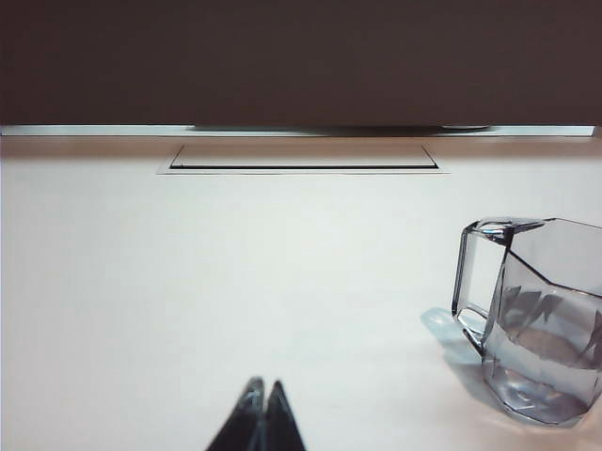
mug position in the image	x=541, y=320
